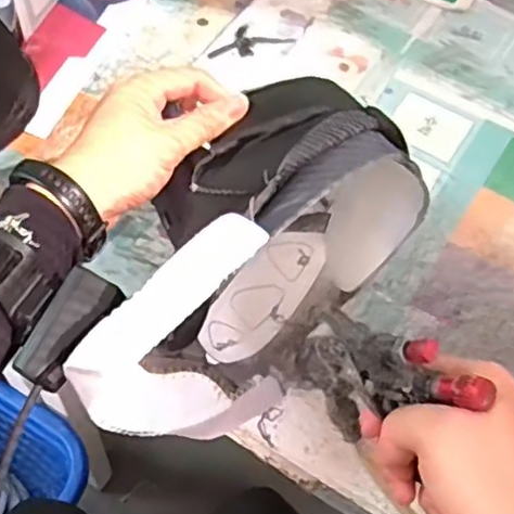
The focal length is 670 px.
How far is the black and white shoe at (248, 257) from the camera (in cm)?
43.5
